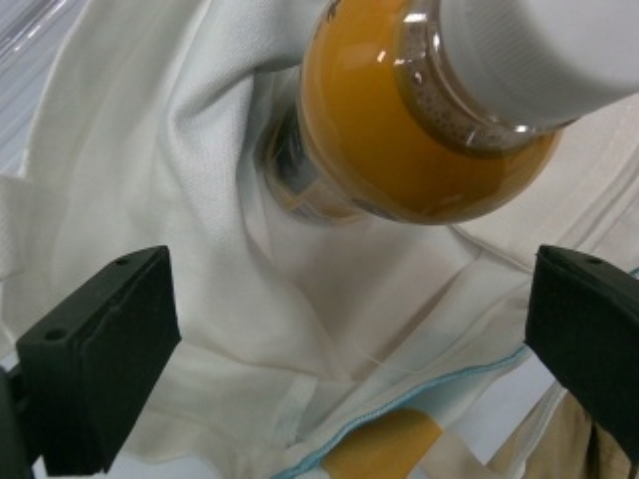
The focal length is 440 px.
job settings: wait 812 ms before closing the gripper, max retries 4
Does pixel (170,84) or pixel (636,300) sit farther from the camera? pixel (170,84)
Estimate depth: the bottle near (426,130). I need it in mm. 83
Camera-to-pixel (504,280) range? I need it in mm. 195
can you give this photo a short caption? gripper above a bottle on pale cloth
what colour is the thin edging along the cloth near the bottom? blue
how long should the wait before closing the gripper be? 812 ms
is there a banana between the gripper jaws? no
